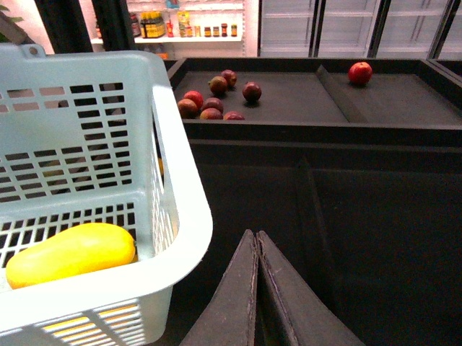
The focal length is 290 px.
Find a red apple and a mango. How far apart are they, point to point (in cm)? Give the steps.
Red apple: at (360, 71), depth ~ 125.5 cm
Mango: at (71, 254), depth ~ 28.0 cm
Difference across the image ~ 90.3 cm
Depth difference = 125.5 - 28.0 = 97.5 cm
Straight-line distance = sqrt(difference across the image**2 + depth difference**2) = sqrt(90.3**2 + 97.5**2) = 132.9 cm
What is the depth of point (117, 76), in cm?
31.3
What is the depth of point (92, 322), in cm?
16.5
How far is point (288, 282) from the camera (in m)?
0.073
